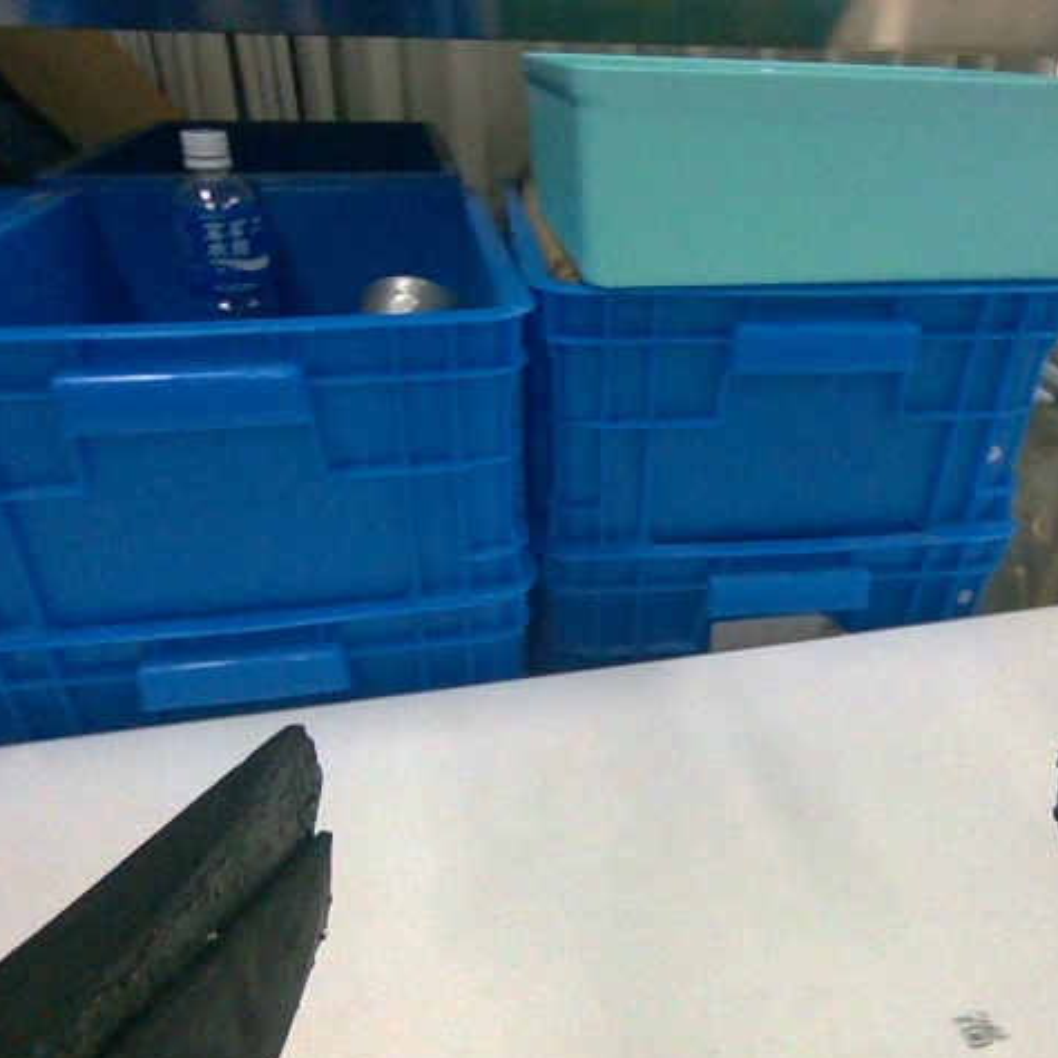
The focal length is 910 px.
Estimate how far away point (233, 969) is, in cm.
8.3
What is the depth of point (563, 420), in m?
0.503
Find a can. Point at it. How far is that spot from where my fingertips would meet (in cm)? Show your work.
Where the fingertips would meet: pixel (698, 762), depth ~ 10.0 cm
Can: pixel (405, 293), depth ~ 60.9 cm
Ahead = object depth - fingertip depth = 60.9 - 10.0 = 50.9 cm
Right of the fingertips ~ -15.4 cm
Down from the fingertips ~ -20.2 cm
Straight-line distance = sqrt(ahead**2 + right**2 + down**2) = sqrt(50.9**2 + (-15.4)**2 + (-20.2)**2) = 56.9 cm
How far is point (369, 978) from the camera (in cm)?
35.1
